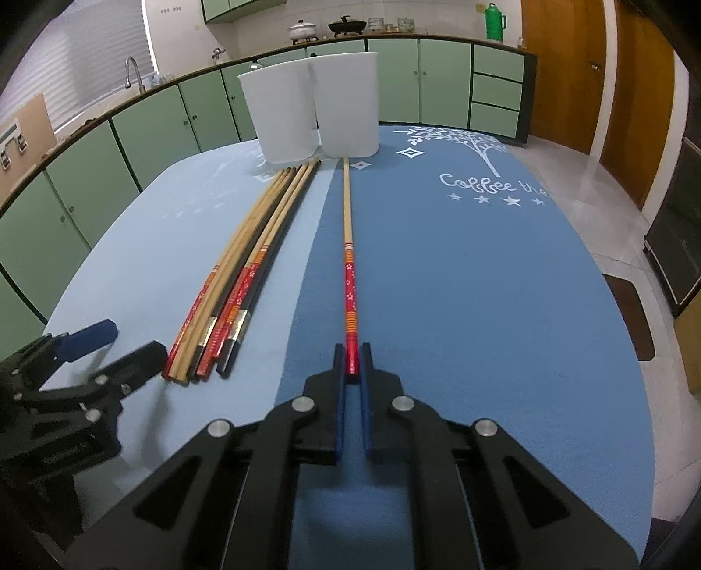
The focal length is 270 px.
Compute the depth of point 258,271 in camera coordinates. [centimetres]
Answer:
17.0 centimetres
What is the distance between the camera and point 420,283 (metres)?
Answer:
0.154 metres
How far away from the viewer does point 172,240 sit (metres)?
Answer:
0.217 metres
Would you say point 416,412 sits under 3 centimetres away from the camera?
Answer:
no
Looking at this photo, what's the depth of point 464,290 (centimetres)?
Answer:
14.8 centimetres
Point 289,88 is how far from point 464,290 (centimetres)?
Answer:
25.3 centimetres
